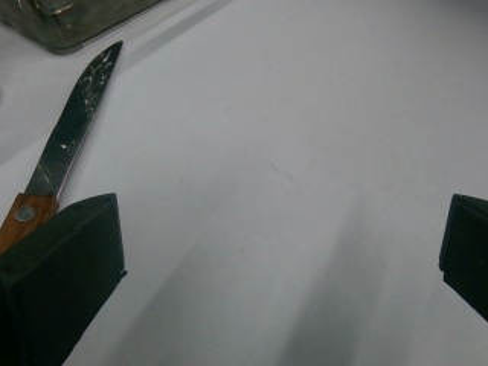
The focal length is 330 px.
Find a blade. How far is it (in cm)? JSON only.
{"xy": [64, 141], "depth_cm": 14.3}
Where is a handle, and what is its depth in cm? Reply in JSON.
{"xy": [32, 209], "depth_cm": 11.7}
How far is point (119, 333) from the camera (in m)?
0.105
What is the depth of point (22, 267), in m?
0.057
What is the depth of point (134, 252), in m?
0.121
